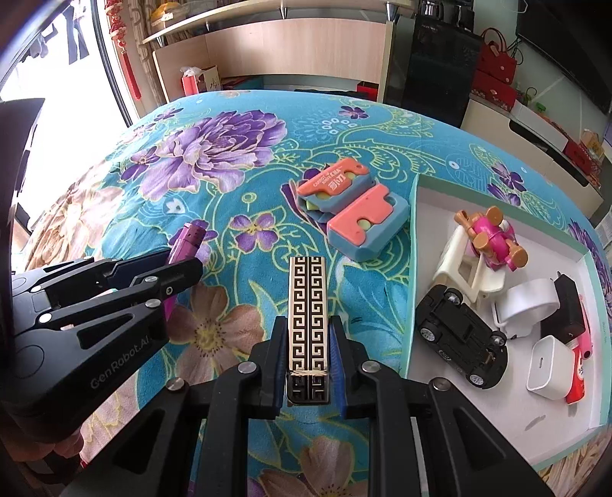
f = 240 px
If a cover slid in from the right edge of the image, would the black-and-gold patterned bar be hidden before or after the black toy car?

After.

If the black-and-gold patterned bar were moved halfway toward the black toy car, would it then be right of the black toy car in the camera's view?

No.

